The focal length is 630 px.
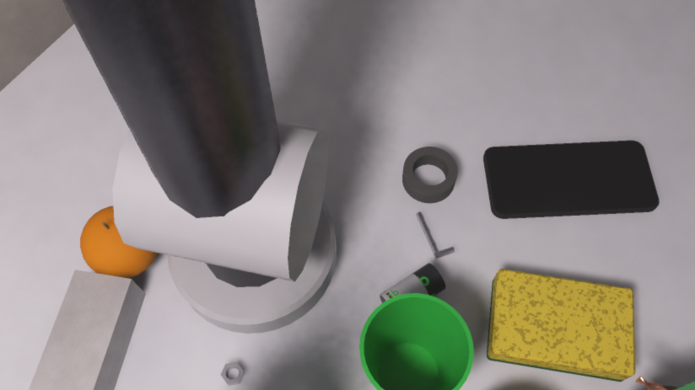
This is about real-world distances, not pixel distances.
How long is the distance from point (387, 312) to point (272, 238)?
113 millimetres

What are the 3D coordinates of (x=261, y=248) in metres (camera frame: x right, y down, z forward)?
(-0.054, 0.033, 0.398)

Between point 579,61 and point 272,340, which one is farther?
point 579,61

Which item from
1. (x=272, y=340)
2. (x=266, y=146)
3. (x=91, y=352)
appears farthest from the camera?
(x=272, y=340)

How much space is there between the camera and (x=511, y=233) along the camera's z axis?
1.850 ft

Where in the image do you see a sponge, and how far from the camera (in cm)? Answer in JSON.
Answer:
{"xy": [562, 325], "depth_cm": 49.8}

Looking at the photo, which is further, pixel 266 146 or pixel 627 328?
pixel 627 328

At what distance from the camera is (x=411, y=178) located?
1.868 feet

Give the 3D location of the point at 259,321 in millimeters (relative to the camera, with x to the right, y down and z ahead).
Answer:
(-70, 100, 500)

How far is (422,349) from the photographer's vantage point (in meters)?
0.515

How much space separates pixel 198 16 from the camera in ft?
0.851

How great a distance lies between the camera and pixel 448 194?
576mm

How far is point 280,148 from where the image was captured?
0.397 m

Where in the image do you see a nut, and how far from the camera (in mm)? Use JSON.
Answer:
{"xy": [228, 369], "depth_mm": 511}

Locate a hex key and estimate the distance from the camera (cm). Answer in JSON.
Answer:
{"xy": [431, 239], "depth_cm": 55.7}

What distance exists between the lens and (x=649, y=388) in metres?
0.413

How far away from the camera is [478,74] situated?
0.643 metres

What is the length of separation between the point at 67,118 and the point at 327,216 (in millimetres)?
292

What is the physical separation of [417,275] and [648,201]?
223 millimetres

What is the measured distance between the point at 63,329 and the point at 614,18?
608 millimetres
